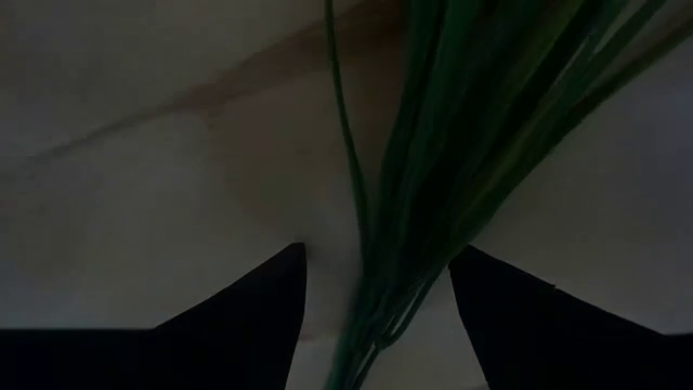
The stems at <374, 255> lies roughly 0.007 m from the fingertips.
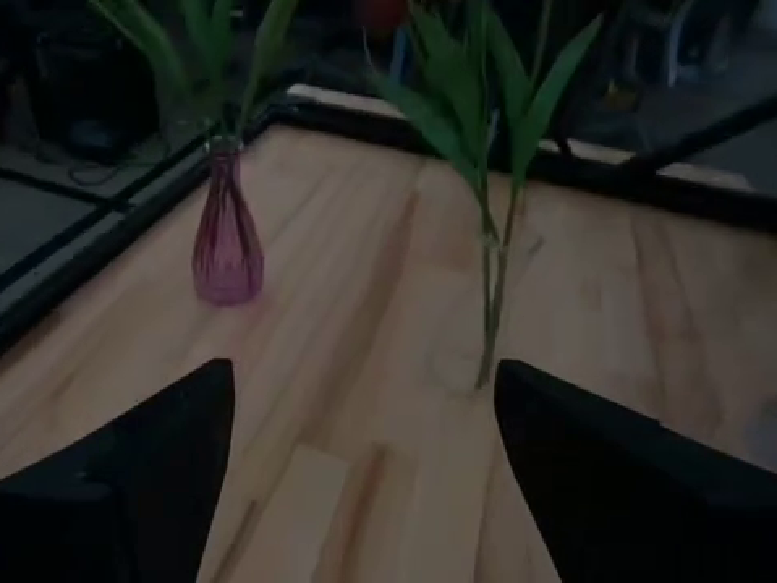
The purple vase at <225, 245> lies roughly 0.384 m from the fingertips.
